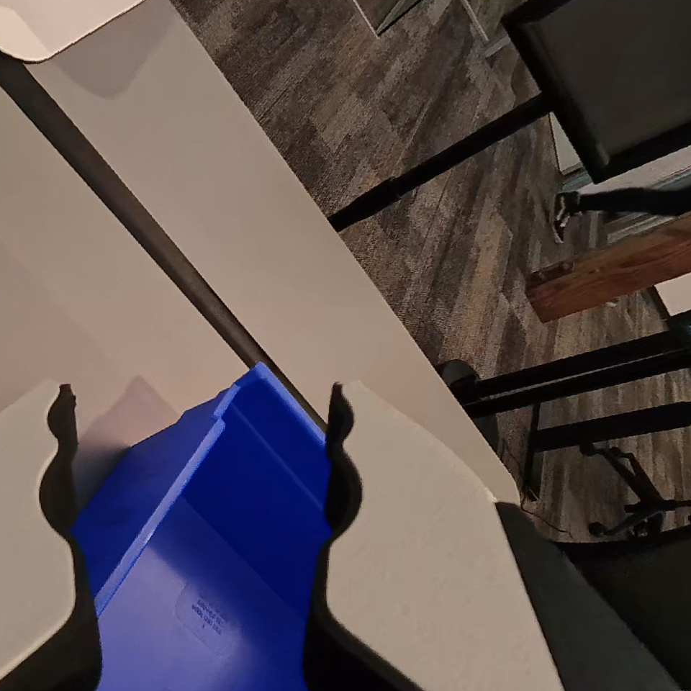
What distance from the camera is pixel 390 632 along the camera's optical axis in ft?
0.23

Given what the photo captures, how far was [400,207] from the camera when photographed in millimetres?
2311

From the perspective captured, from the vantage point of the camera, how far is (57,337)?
0.27 metres

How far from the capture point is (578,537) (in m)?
2.66

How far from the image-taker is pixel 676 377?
504.4cm

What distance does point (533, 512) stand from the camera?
2.40 meters

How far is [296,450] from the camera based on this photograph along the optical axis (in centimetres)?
25.9

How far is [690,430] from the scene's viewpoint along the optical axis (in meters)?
4.92

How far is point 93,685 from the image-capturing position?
6.8cm

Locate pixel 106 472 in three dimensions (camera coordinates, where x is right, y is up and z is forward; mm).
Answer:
(-123, -66, 271)

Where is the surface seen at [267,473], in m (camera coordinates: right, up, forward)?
(-0.040, -0.064, 0.272)

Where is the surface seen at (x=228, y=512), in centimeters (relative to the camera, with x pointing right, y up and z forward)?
(-6.5, -9.1, 29.5)
